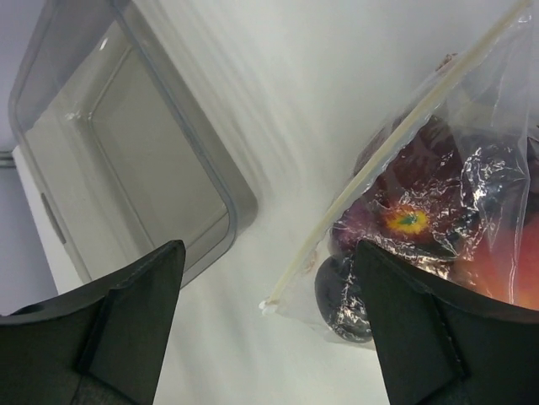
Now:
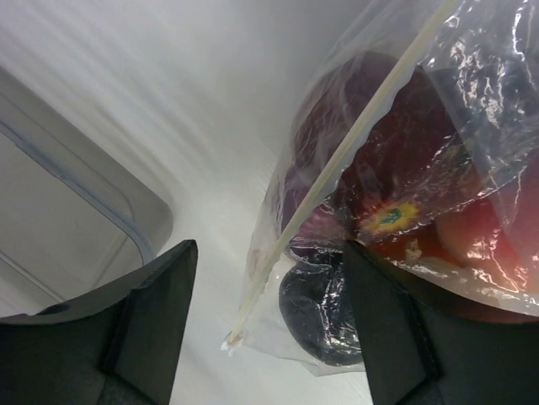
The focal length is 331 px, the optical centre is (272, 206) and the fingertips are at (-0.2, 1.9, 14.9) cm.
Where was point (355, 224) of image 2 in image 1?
[382, 218]
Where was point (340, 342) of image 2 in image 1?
[351, 312]
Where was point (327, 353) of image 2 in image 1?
[340, 325]
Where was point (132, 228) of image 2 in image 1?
[233, 206]
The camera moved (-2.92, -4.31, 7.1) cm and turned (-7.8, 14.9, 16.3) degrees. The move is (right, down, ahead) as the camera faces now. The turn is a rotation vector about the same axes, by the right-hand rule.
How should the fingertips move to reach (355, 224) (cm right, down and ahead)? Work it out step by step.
Match in image 1: (382, 218)
Lens distortion: small
Without the rotation = (382, 218) rotated by (7.8, -14.9, -16.3) degrees = (286, 155)
Parallax in x = 286 - 355 = -69 px
Pixels from centre = 286 - 272 = 14 px
Depth = (focal length · move right - pixels from centre · move ahead) / parallax = (331 · (-2.92) - 14 · 7.1) / (-69) = (-966.52 - 99.4) / (-69) = -1065.92 / (-69) = 15.4 cm
Right of the camera = (x - centre x) · depth / focal length = (355 - 272) · 15.4 / 331 = 3.9 cm
Down from the camera = (y - centre y) · depth / focal length = (224 - 206) · 15.4 / 331 = 0.8 cm
From the fingertips = (right, down, depth) - fingertips = (3.9, 0.8, 15.4) - (-0.2, 1.9, 14.9) = (4.1, -1.1, 0.5) cm
Is that point where the fingertips would close? maybe
